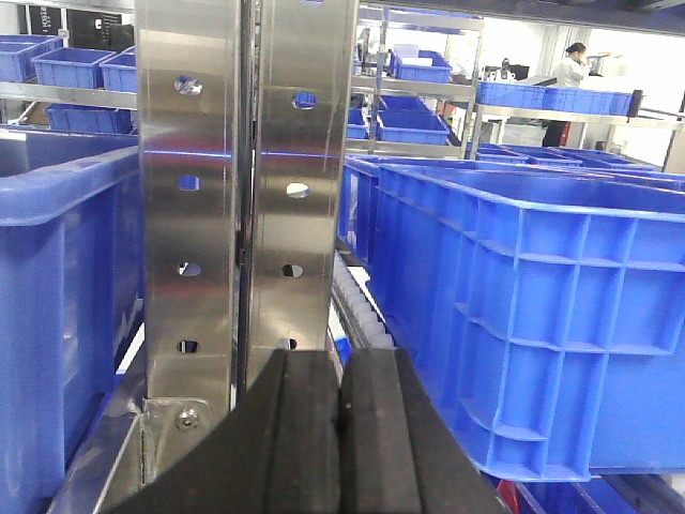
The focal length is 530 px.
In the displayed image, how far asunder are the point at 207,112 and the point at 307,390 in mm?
197

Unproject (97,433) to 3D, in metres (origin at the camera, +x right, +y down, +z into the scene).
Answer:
(-0.130, 0.109, 0.295)

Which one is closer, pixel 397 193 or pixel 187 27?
pixel 187 27

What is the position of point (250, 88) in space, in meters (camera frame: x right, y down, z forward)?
(-0.041, -0.075, 0.268)

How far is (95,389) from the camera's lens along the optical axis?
12.85 inches

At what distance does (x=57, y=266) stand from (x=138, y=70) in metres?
0.100

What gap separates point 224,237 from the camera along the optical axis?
0.937ft

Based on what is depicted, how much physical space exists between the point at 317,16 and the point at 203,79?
0.205 feet

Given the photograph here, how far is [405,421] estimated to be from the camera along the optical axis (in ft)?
0.282

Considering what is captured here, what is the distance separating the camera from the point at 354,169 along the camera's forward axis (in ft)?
2.535

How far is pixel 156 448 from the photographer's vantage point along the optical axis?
12.89 inches

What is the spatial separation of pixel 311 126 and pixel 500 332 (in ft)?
0.517

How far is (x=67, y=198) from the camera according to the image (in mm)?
245

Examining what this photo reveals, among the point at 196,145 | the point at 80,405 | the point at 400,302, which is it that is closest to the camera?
the point at 196,145

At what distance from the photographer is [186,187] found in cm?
27.4

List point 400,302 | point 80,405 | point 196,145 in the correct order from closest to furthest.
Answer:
point 196,145 < point 80,405 < point 400,302

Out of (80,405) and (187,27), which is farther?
(80,405)

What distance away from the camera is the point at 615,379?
0.305m

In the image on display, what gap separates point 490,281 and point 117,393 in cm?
24.2

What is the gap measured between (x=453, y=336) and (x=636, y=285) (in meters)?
0.120

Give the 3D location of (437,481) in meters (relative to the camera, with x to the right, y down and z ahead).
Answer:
(0.014, 0.034, 0.073)

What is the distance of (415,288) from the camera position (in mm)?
472

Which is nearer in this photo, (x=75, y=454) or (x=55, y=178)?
(x=55, y=178)
